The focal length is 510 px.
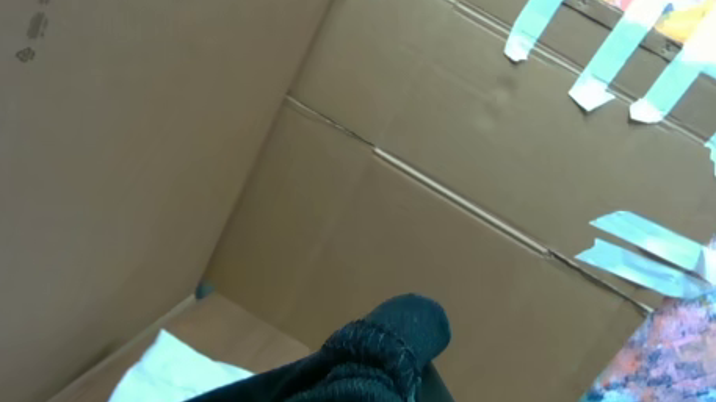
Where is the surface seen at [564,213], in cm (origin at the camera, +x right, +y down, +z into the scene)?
(38.0, 2.3, 90.7)

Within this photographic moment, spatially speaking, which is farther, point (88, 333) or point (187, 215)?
point (187, 215)

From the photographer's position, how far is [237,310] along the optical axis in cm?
113.7

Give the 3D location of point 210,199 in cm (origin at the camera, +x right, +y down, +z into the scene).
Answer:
(-26.1, -0.3, 93.4)

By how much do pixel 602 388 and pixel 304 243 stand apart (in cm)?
65.6

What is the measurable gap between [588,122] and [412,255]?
0.411 metres

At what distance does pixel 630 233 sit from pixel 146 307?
884 mm

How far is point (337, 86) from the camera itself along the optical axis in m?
0.972

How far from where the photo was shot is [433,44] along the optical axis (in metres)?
0.909

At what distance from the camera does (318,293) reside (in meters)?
1.090

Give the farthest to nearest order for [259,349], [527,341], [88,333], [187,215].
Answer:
[259,349], [527,341], [187,215], [88,333]

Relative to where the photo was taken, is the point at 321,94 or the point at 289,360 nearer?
the point at 321,94

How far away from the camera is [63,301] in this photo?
66.2 centimetres

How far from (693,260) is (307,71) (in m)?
0.785

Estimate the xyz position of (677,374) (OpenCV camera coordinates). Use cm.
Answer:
(59.7, 32.6, 90.5)

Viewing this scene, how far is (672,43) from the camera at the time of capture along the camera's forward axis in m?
0.798

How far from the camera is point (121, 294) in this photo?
0.814m

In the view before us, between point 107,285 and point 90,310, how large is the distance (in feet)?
0.140

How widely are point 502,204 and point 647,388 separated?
0.452 m

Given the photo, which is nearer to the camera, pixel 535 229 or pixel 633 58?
pixel 633 58

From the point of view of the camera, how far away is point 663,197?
0.850 m

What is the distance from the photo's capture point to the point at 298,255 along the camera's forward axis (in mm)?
1080

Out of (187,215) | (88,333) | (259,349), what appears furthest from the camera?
(259,349)
